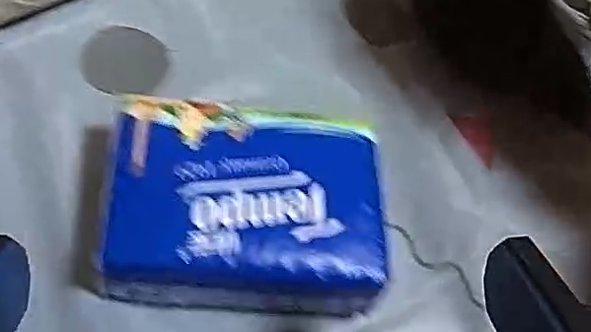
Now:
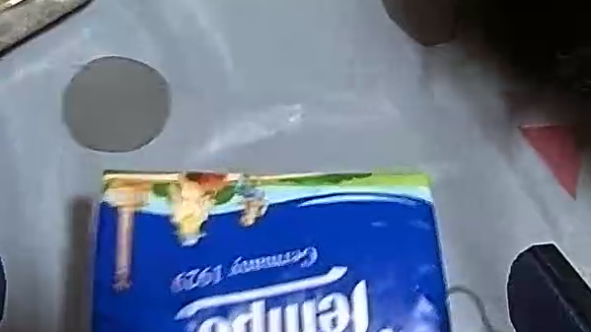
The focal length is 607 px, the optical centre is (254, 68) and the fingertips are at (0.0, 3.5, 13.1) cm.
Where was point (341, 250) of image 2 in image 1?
[306, 165]
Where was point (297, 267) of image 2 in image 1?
[271, 168]
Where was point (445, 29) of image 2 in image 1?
[395, 34]
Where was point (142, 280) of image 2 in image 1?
[152, 168]
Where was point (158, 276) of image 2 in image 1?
[164, 164]
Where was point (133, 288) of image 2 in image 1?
[145, 174]
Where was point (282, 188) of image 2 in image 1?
[263, 118]
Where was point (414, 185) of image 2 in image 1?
[363, 129]
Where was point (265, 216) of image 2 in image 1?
[249, 136]
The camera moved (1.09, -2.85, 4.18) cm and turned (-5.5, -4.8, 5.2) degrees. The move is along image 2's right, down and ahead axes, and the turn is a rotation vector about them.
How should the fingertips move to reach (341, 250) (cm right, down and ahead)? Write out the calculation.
Match in image 1: (306, 165)
Lens distortion: small
Corrected for the turn = (306, 165) rotated by (5.5, 4.8, -5.2) degrees = (363, 99)
Parallax in y = 99 - 250 = -151 px
Pixels from centre = 99 - 68 = 31 px
Depth = (focal length × move down - pixels from centre × move ahead) / parallax = (607 × (-2.85) - 31 × 4.18) / (-151) = (-1729.95 - 129.58) / (-151) = -1859.53 / (-151) = 12.3 cm
Right of the camera = (x - centre x) × depth / focal length = (341 - 254) × 12.3 / 607 = 1.8 cm
Down from the camera = (y - centre y) × depth / focal length = (250 - 68) × 12.3 / 607 = 3.7 cm
From the fingertips = (right, down, depth) - fingertips = (1.8, 3.7, 12.3) - (0.0, 3.5, 13.1) = (1.8, 0.2, -0.8) cm
If I closed now, would that point be between the fingertips? yes
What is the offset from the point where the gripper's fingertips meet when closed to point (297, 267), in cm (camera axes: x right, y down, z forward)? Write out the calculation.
Match in image 1: (271, 168)
Lens distortion: small
Corrected for the turn = (271, 168) rotated by (5.5, 4.8, -5.2) degrees = (328, 105)
Parallax in y = 105 - 267 = -162 px
Pixels from centre = 105 - 68 = 37 px
Depth = (focal length × move down - pixels from centre × move ahead) / parallax = (607 × (-2.85) - 37 × 4.18) / (-162) = (-1729.95 - 154.66) / (-162) = -1884.61 / (-162) = 11.6 cm
Right of the camera ≈ 0.9 cm
Down from the camera ≈ 4.0 cm
From the fingertips = (right, down, depth) - fingertips = (0.9, 4.0, 11.6) - (0.0, 3.5, 13.1) = (0.9, 0.5, -1.5) cm
If I closed now, would that point be between the fingertips? yes
